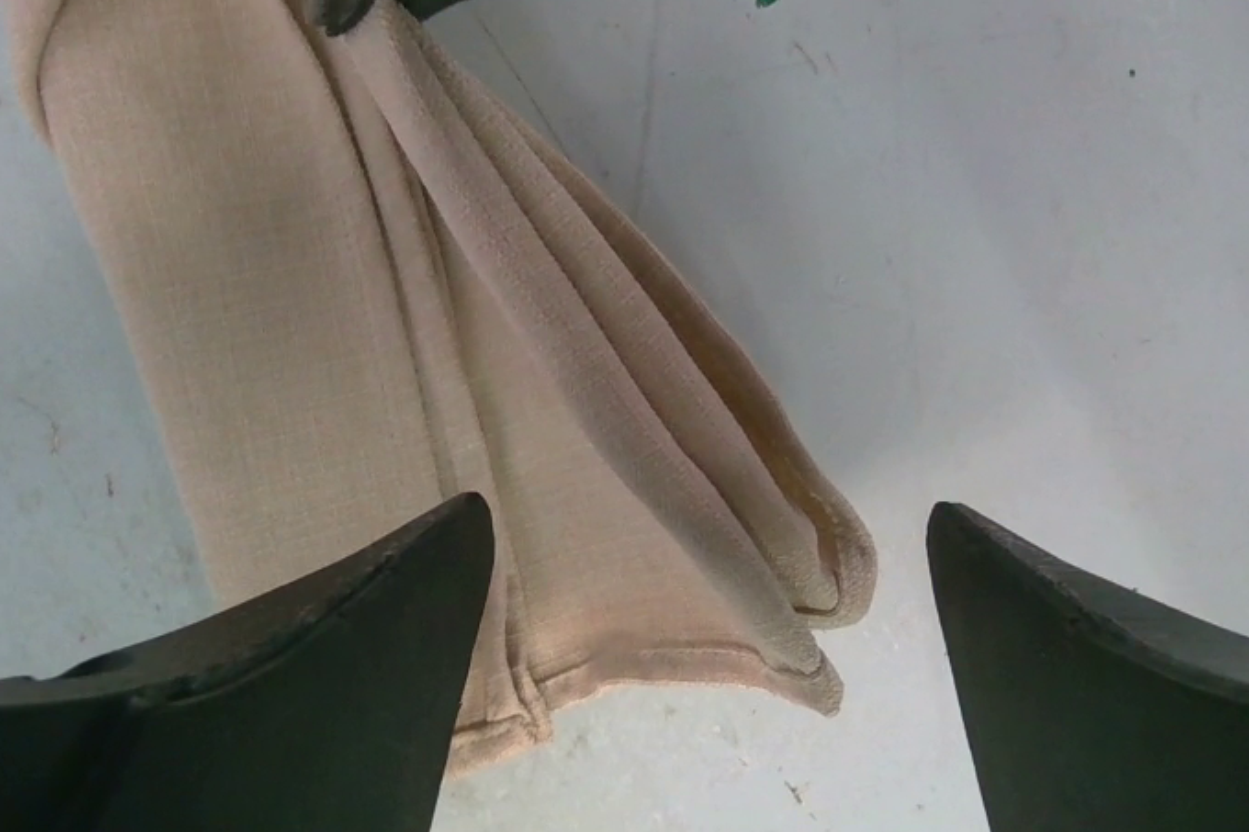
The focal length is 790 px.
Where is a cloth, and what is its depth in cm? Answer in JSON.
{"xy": [419, 331], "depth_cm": 20.6}
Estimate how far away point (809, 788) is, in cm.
21.8
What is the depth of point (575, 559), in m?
0.210
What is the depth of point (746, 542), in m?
0.188
